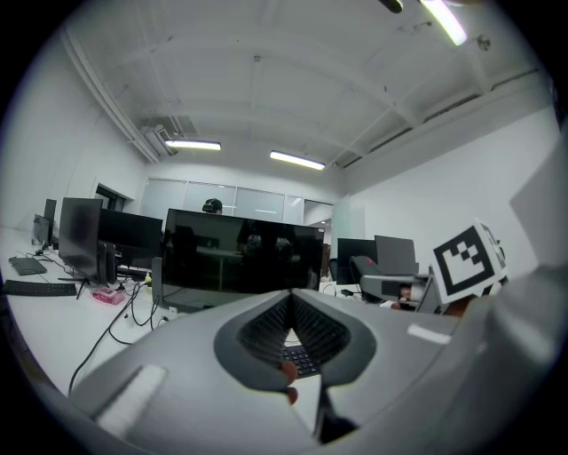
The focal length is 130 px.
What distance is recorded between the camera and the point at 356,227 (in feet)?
8.95

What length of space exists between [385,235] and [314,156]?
261.7 cm

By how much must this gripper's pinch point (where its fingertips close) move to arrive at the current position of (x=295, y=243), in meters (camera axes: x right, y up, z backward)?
(0.028, -0.011, -0.388)

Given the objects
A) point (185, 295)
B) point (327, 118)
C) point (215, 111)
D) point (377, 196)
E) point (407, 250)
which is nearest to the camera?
point (185, 295)

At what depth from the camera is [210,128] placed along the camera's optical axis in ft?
8.01

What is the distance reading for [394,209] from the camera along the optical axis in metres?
2.09

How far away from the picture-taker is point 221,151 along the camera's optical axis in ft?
9.13

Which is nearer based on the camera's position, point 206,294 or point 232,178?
point 206,294

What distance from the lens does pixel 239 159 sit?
2888mm

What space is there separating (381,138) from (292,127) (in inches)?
79.19

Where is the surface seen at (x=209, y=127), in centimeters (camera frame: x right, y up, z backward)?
(-175.4, 227.7, -241.3)

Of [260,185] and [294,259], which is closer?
[294,259]

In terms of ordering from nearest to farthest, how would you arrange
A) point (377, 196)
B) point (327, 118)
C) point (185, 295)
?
point (185, 295)
point (327, 118)
point (377, 196)

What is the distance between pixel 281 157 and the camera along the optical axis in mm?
2414

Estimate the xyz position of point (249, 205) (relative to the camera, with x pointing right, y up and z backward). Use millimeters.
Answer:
(-809, 466, -2885)

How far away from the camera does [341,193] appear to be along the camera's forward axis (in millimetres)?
3593

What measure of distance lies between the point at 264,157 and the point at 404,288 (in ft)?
11.47

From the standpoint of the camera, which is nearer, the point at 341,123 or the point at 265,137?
the point at 341,123

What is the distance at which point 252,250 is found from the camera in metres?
0.45

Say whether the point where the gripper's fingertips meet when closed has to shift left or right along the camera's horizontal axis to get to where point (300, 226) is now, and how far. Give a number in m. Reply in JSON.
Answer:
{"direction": "right", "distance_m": 0.046}

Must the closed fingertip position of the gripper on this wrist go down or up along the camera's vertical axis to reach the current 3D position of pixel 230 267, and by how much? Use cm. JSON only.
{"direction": "down", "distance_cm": 8.4}

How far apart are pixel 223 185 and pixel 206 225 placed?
275.3 cm

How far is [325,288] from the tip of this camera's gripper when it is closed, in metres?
1.14

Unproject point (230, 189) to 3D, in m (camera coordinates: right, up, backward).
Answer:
(-1.247, 0.824, -2.797)

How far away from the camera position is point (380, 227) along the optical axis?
2343 millimetres

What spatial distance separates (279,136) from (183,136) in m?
2.01

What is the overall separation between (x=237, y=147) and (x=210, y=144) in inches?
38.79
